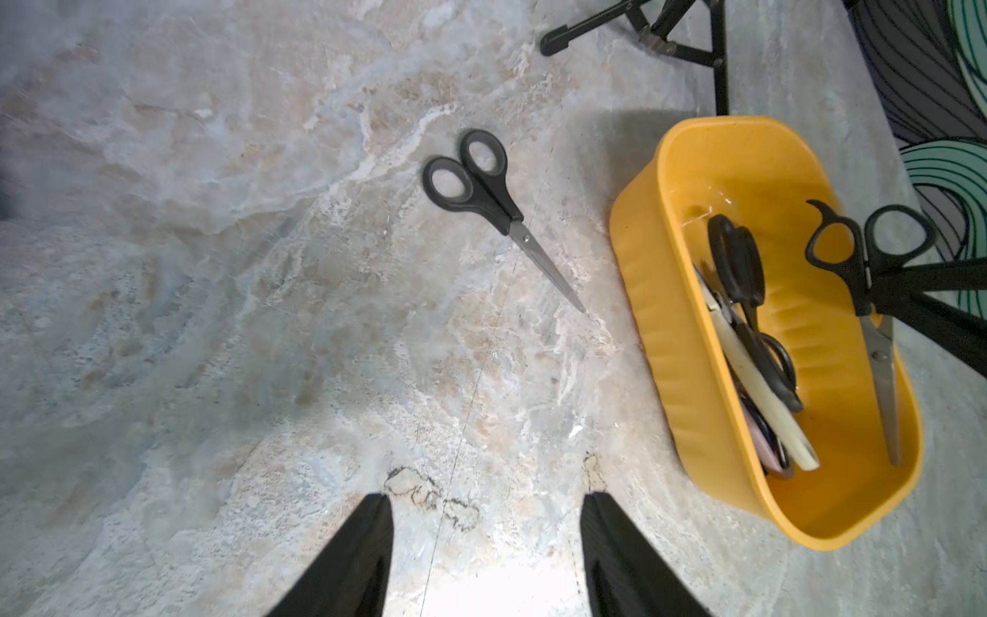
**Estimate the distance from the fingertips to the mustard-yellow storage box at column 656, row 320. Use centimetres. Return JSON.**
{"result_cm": 17.5}

